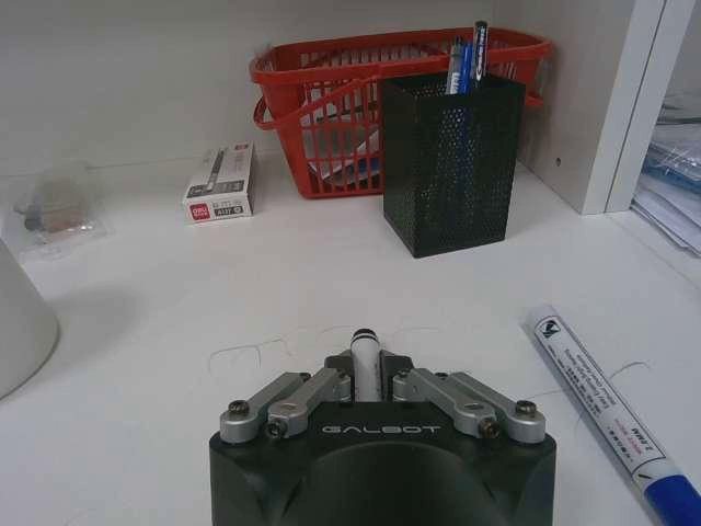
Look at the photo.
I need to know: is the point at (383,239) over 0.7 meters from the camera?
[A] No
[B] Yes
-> A
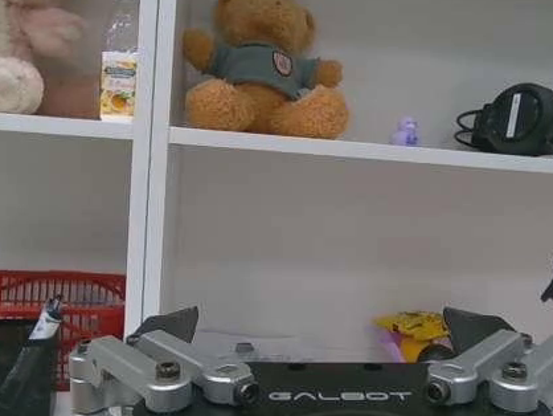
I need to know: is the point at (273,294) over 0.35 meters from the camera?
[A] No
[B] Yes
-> B
